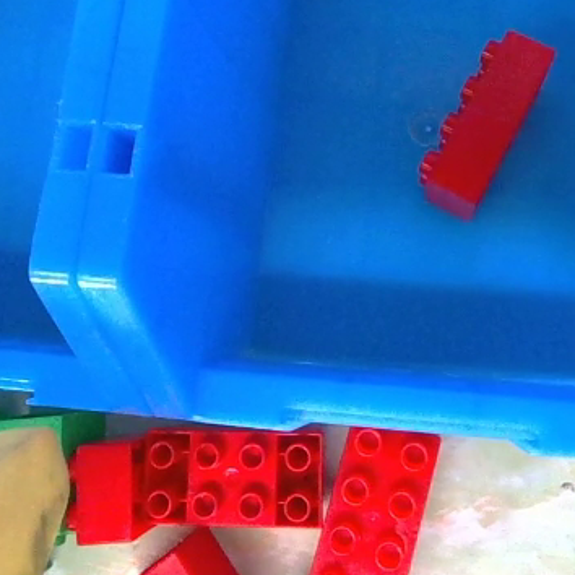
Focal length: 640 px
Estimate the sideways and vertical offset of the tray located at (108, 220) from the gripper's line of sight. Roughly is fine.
I'd say 6 centimeters left and 1 centimeter up.
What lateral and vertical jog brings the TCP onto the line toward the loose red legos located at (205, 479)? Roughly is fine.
6 centimeters left and 11 centimeters down, roughly.
